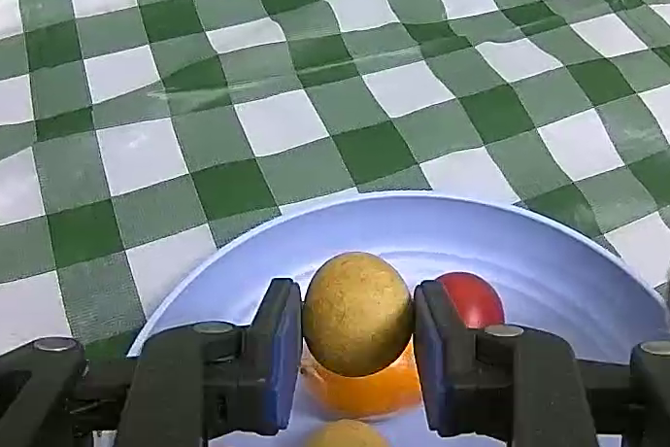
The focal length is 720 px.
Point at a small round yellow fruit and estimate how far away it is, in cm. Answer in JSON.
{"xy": [356, 322], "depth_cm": 13.3}
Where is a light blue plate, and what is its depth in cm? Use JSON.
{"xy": [555, 282], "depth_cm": 25.4}
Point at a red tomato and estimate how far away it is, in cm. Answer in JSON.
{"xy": [480, 299], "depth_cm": 22.7}
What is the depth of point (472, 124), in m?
0.316
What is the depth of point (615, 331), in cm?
24.3
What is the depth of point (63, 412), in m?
0.080
